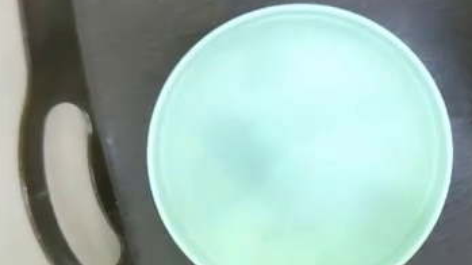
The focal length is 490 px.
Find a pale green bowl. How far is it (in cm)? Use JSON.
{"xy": [302, 145], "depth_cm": 20.7}
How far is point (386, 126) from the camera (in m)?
0.20
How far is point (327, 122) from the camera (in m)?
0.20
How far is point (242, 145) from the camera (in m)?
0.20
